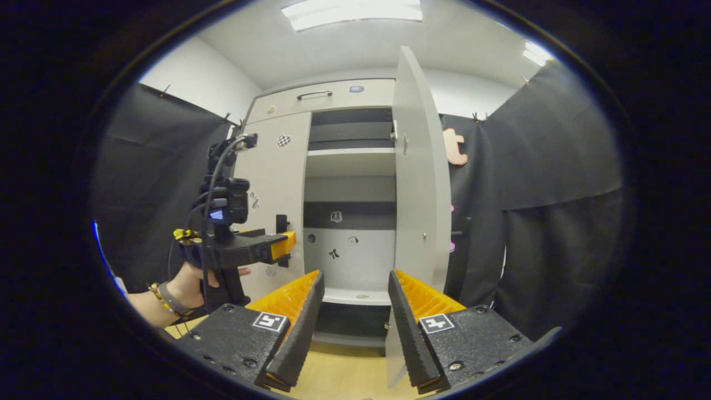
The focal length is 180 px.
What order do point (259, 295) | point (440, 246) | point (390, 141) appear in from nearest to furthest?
point (440, 246)
point (259, 295)
point (390, 141)

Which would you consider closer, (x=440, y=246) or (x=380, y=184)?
(x=440, y=246)

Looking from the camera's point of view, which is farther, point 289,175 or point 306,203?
point 306,203

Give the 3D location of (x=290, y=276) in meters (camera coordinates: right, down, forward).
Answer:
(-0.077, 0.095, 0.180)

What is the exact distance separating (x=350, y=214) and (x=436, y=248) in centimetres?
26.1

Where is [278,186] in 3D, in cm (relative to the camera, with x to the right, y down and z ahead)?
(-9.0, -2.3, 19.0)

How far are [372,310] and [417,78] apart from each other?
333 millimetres

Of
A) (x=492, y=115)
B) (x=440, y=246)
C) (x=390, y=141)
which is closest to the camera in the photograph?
(x=440, y=246)

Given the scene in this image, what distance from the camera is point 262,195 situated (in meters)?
0.191

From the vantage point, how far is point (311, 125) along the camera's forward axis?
23.5 centimetres

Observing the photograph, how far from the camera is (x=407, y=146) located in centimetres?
12.7

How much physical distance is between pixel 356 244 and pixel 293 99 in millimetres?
295

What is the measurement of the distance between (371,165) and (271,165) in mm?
137

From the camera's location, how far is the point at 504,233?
36.8 centimetres

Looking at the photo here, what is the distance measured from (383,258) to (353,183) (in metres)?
0.166

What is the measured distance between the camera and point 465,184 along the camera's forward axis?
0.404 meters

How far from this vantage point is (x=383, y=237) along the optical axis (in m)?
0.315

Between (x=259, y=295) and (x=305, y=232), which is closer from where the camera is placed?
(x=259, y=295)

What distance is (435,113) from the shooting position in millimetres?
72

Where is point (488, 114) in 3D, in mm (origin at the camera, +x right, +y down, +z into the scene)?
(410, -316, 370)

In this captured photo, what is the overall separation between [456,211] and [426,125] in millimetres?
400

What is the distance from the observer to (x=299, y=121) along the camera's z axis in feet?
0.648

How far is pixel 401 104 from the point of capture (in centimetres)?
13.4
